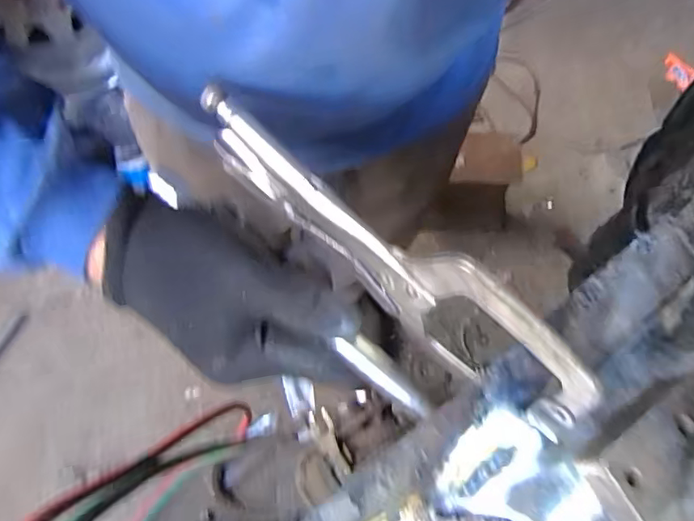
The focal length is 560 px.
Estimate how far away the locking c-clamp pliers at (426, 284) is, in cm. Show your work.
Edges: (201, 97), (574, 425)
Actual size across the line of sight ≈ 26.6 cm
Size in pixels = √((574 - 201)² + (425 - 97)²) = 497 px
Distance from the camera = focal length · actual size / size in pixels = 560 · 26.6 / 497 = 30.0 cm
